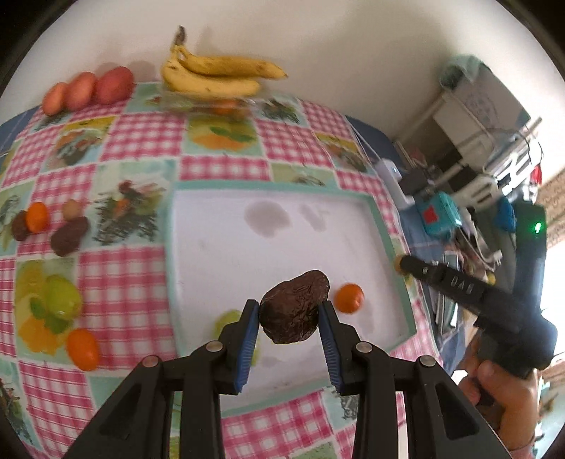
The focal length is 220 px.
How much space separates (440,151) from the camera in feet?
2.057

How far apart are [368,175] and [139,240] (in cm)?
39.1

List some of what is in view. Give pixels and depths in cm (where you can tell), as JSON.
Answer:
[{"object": "dark wrinkled fruit", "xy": [295, 314], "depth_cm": 10.6}, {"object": "orange", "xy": [349, 298], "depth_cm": 23.0}, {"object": "green fruit", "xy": [226, 320]}]

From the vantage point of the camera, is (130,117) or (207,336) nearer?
(207,336)

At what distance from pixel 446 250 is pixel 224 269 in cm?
52.3

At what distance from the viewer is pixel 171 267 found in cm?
17.5

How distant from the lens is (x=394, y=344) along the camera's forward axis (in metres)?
0.257

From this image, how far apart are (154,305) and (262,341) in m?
0.111

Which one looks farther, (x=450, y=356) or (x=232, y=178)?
(x=450, y=356)

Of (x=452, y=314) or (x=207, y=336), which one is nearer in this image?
(x=207, y=336)

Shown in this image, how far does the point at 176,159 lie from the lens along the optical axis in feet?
0.773

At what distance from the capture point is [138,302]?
0.168 m

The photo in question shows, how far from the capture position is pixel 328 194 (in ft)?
0.978

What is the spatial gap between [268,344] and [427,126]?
747mm

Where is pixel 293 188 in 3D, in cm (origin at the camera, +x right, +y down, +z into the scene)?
(1.0, -7.6, 26.7)

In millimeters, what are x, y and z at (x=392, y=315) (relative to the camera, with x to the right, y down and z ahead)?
(159, 99, 284)

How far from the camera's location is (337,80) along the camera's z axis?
0.393 metres

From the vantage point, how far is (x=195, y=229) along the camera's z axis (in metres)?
0.217
